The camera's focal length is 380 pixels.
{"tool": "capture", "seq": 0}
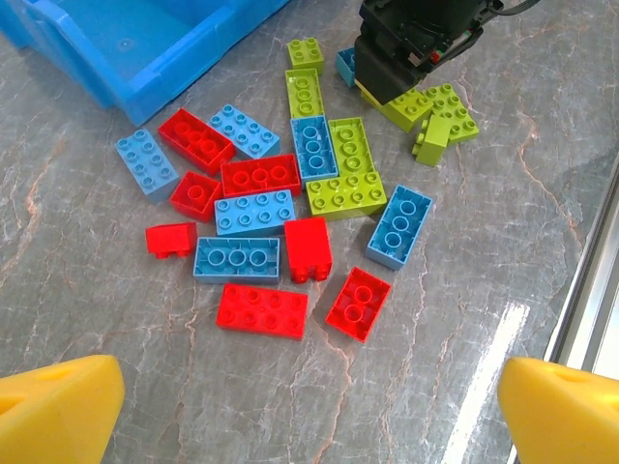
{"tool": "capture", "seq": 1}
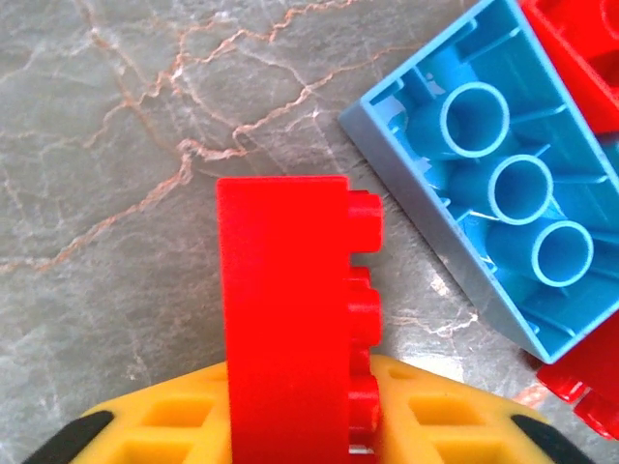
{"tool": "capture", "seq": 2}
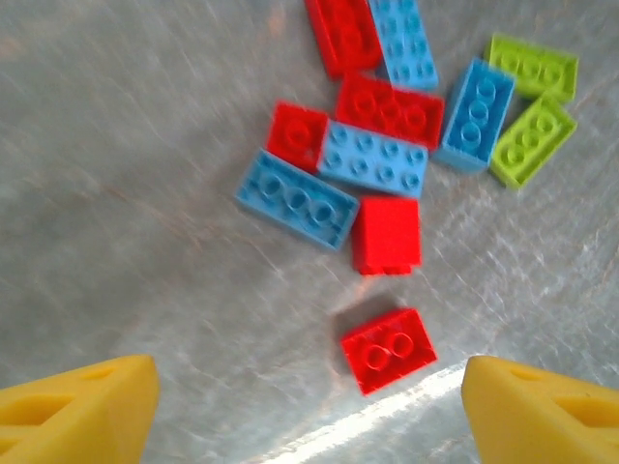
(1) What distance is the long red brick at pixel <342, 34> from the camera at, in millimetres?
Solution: 232
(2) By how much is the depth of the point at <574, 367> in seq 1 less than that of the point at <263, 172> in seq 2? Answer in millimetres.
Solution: 128
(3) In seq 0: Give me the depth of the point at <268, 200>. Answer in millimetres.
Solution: 314
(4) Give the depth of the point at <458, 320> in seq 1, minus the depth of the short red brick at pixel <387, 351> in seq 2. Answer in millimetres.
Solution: -115
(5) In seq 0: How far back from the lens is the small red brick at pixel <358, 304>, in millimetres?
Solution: 281
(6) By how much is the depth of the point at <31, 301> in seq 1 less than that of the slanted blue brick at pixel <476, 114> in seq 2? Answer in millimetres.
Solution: 158
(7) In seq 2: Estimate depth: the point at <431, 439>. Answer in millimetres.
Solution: 229
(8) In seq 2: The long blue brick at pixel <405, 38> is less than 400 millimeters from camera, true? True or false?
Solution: True
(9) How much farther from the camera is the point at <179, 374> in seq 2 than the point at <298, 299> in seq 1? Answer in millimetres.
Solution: 158
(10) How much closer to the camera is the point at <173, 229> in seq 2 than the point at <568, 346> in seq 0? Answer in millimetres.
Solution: 62
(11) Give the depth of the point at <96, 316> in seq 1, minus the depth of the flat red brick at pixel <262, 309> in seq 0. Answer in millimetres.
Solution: -191
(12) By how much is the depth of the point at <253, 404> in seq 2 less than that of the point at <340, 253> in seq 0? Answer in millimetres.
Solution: 98
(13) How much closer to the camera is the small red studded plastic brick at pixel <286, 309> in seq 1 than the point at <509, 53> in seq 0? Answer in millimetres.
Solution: 356
